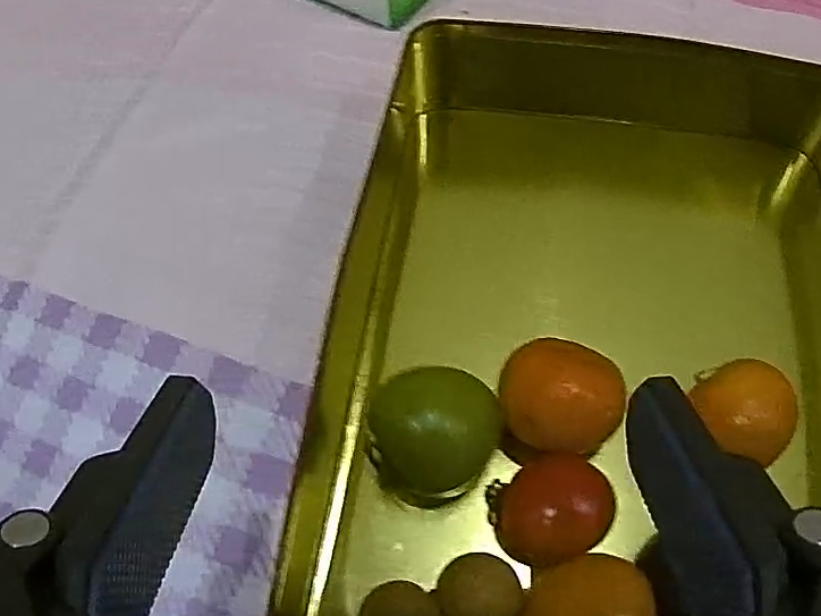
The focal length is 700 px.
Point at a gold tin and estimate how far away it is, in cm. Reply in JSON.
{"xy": [679, 208], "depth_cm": 25.6}
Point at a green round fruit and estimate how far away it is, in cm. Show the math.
Position in the image: (433, 418)
Endpoints: (376, 449), (499, 408)
Size in pixels = sqrt((499 - 376)^2 + (449 - 408)^2) = 130 px
True size ≈ 3.6 cm
Depth = focal length * true size / size in pixels = 700 * 3.6 / 130 = 19.4 cm
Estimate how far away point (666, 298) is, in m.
0.234
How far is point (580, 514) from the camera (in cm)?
17.0
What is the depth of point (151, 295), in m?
0.244
